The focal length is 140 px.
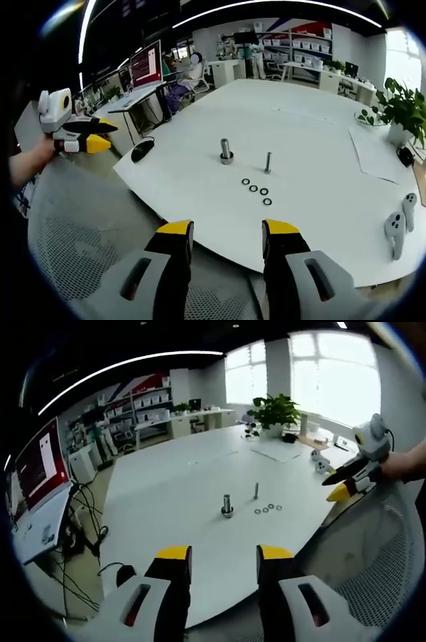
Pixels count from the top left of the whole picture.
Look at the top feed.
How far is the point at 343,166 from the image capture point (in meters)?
0.291

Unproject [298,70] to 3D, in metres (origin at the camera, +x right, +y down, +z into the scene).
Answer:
(2.621, -3.059, 3.587)

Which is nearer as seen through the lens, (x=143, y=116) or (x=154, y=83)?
(x=154, y=83)

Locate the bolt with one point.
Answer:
(268, 162)

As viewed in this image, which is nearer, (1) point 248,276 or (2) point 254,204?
(1) point 248,276

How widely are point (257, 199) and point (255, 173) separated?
2.94 inches

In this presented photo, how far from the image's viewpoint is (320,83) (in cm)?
190.6

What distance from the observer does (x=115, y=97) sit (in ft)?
6.802

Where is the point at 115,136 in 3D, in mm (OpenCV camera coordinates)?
(-1547, -336, 1592)

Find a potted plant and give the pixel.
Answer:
(402,110)

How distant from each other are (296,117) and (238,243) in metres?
0.510

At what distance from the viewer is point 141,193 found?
33.7 cm

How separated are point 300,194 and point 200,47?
6.270m

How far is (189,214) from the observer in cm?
27.8

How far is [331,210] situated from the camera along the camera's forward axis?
0.219m

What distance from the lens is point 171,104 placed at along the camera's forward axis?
6.352ft

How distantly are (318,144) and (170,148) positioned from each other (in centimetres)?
49.5

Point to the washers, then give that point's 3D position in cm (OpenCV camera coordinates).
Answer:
(254,188), at (7.1, 6.4, 30.3)

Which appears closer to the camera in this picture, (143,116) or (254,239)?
(254,239)

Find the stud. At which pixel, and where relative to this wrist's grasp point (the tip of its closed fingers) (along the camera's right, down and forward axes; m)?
(226, 152), offset (0.000, -0.073, 0.224)

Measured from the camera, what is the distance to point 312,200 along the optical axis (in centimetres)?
25.1
